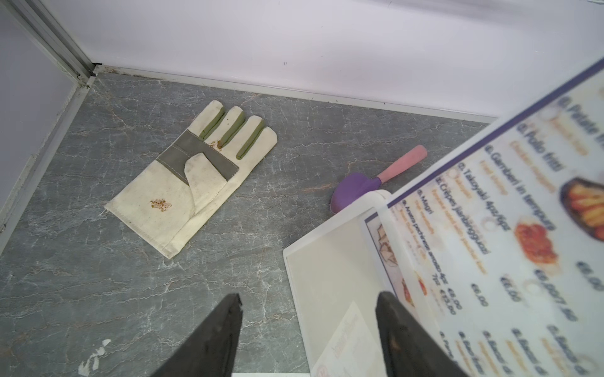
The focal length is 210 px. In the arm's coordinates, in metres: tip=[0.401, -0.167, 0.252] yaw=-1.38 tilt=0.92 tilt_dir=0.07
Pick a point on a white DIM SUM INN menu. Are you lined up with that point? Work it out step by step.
White DIM SUM INN menu: pixel (506, 212)
Going straight down, the gripper lands at: (279, 296)
Offset right in the picture ≈ 0.093 m
Offset up in the picture ≈ 0.037 m
Picture right, in the arm's axes = (cos(yaw), sin(yaw)) = (cos(-1.38), sin(-1.38)) = (0.190, -0.982)
Picture up, in the arm's axes = (-sin(yaw), cos(yaw)) = (0.982, 0.190)
Move = offset right × picture right + offset up × picture up = 0.093 × (0.190, -0.982) + 0.037 × (0.982, 0.190) = (0.054, -0.084) m
Goal = tip + move = (0.401, -0.167) + (0.054, -0.084) = (0.455, -0.251) m
Distance to move = √(0.054² + (-0.084)²) = 0.100 m
Lined up (within 0.02 m)? 0.100 ≥ 0.02, so no
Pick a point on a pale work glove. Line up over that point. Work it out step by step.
Pale work glove: pixel (192, 182)
Going straight down, the gripper lands at: (279, 296)
Offset right in the picture ≈ -0.146 m
Offset up in the picture ≈ 0.156 m
Picture right, in the arm's axes = (cos(yaw), sin(yaw)) = (cos(-1.38), sin(-1.38)) = (0.190, -0.982)
Picture up, in the arm's axes = (-sin(yaw), cos(yaw)) = (0.982, 0.190)
Move = offset right × picture right + offset up × picture up = -0.146 × (0.190, -0.982) + 0.156 × (0.982, 0.190) = (0.125, 0.173) m
Goal = tip + move = (0.401, -0.167) + (0.125, 0.173) = (0.526, 0.006) m
Distance to move = √(0.125² + 0.173²) = 0.213 m
Lined up already (within 0.02 m)? 0.213 ≥ 0.02, so no
